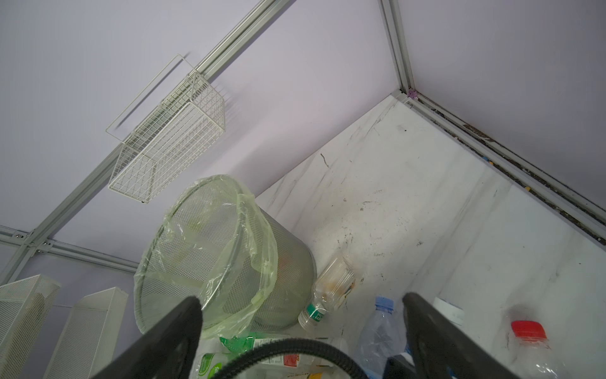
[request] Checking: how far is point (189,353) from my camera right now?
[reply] Its depth is about 8.6 centimetres.
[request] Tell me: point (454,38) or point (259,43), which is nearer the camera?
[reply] Should be point (454,38).
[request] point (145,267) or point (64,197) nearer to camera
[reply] I'd say point (145,267).
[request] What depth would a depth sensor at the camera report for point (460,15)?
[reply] It's about 38.0 centimetres away.
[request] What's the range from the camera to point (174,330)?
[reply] Approximately 7.7 centimetres.
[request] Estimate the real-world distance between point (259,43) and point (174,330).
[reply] Best guess: 56.3 centimetres.
